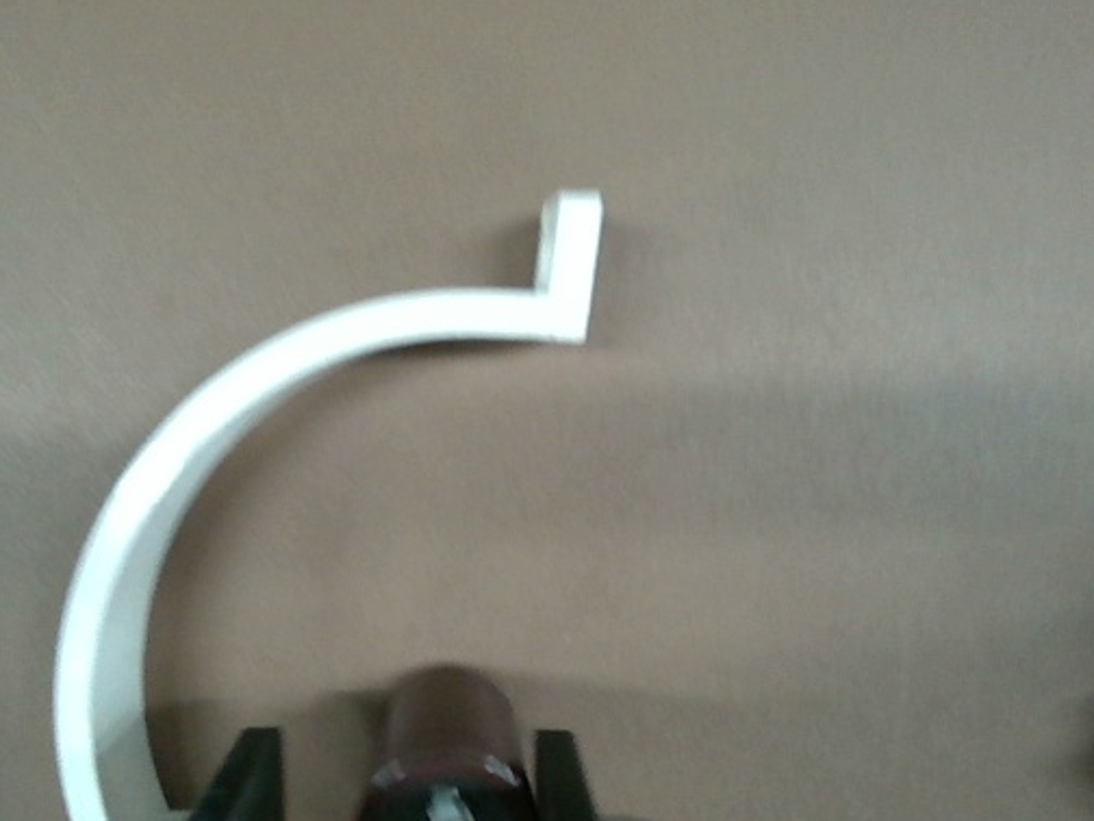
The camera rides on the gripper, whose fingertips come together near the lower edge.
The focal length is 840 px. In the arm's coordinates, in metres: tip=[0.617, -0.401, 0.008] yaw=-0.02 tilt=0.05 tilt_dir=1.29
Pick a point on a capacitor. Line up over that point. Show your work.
Capacitor: at (448, 791)
Spot straight below the gripper: (405, 805)
Gap right in the image ≈ 0.009 m
Gap up in the image ≈ 0.016 m
Image right, in the arm's axes = (cos(yaw), sin(yaw)) = (cos(-0.02), sin(-0.02)) = (1.000, -0.020)
Image up, in the arm's axes = (-sin(yaw), cos(yaw)) = (0.020, 1.000)
Move = gap right * image right + gap up * image up = 0.009 * (1.000, -0.020) + 0.016 * (0.020, 1.000) = (0.009, 0.016) m
New position = tip + move = (0.617, -0.401) + (0.009, 0.016) = (0.626, -0.385) m
Length of the move = sqrt(0.009^2 + 0.016^2) = 0.018 m
Lined up already (within 0.02 m)? 0.018 < 0.02, so yes
